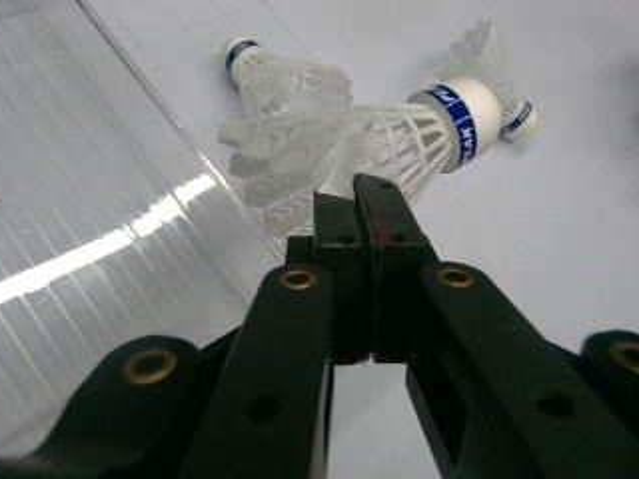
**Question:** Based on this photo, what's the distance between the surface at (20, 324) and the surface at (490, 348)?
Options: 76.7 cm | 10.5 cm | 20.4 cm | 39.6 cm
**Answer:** 20.4 cm

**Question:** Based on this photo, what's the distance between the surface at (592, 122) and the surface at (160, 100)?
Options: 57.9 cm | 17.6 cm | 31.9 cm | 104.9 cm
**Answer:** 31.9 cm

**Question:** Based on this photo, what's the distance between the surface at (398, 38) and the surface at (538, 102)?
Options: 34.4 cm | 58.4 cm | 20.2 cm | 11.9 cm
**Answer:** 11.9 cm

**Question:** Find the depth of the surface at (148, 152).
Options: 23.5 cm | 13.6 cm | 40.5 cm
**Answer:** 23.5 cm

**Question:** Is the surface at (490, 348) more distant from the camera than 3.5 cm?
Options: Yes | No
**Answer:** Yes

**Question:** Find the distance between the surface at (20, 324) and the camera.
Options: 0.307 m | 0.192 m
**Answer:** 0.192 m

